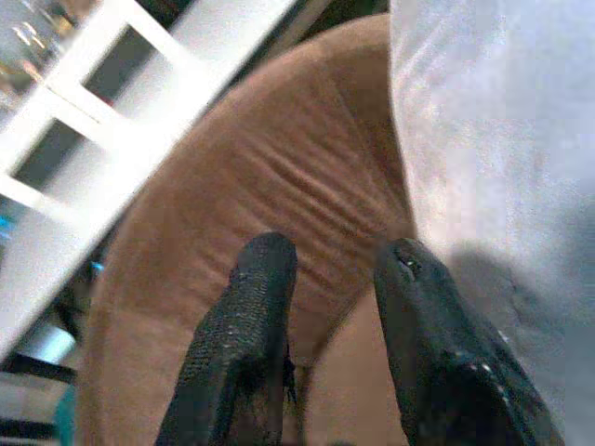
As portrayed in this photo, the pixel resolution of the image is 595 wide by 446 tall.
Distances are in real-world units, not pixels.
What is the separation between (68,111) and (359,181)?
3.396ft

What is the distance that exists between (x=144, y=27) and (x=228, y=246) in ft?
2.989

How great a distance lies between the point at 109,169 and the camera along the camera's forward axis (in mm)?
851

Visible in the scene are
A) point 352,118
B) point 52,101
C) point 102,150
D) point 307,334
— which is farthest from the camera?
point 52,101

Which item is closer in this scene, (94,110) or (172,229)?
(172,229)

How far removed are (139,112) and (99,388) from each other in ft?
2.110

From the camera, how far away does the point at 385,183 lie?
59.2 cm

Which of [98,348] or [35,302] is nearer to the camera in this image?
[98,348]

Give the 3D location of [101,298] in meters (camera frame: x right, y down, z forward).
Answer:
(-0.312, 0.118, 0.585)

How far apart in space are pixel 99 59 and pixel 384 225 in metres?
1.031

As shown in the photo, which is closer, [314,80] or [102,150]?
[314,80]

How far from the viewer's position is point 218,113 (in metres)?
0.602

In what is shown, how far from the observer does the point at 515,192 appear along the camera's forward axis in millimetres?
92

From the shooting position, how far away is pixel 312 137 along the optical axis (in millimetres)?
568

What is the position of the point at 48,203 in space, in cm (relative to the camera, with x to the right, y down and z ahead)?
(-72.7, -5.7, 107.6)

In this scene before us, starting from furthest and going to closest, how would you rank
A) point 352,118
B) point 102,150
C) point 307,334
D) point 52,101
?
point 52,101
point 102,150
point 307,334
point 352,118

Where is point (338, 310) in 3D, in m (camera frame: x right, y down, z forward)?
(0.063, 0.156, 0.673)

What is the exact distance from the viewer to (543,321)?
0.091 m

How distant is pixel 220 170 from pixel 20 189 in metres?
1.006

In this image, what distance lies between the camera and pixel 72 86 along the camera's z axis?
114.1cm

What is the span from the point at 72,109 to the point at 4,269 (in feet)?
1.676

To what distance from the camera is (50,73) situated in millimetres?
1114

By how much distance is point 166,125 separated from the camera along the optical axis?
2.434 feet
